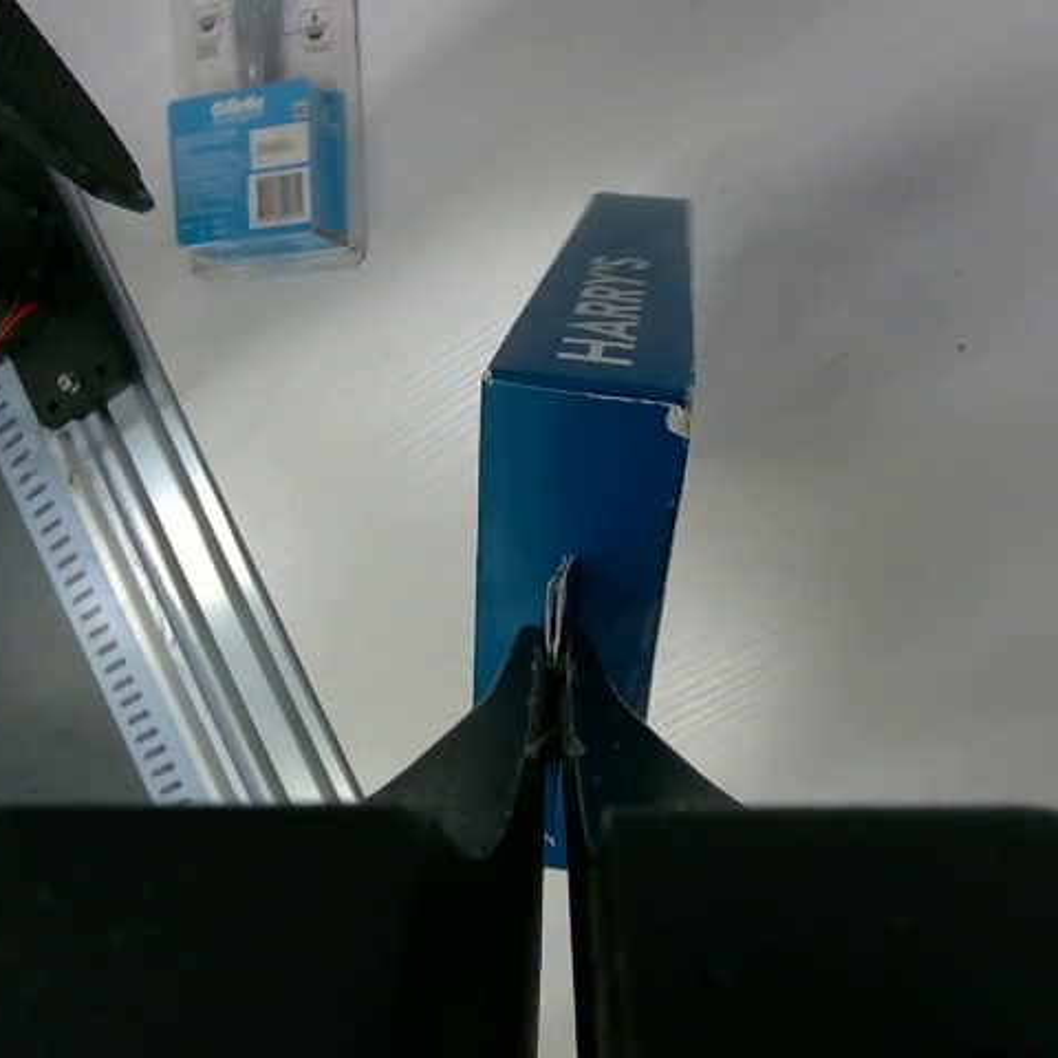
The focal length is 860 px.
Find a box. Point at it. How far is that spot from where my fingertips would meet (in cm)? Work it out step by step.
Where the fingertips would meet: at (551, 651), depth ≈ 14.9 cm
Box: at (589, 384), depth ≈ 13.4 cm
Forward = object depth − fingertip depth = 13.4 − 14.9 = -1.5 cm
Right of the fingertips ≈ 0.6 cm
Down from the fingertips ≈ -4.3 cm
Total distance = √(forward² + right² + down²) = √((-1.5)² + 0.6² + (-4.3)²) = 4.6 cm
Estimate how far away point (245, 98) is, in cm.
40.1
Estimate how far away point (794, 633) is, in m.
0.37
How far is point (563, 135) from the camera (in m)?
0.38
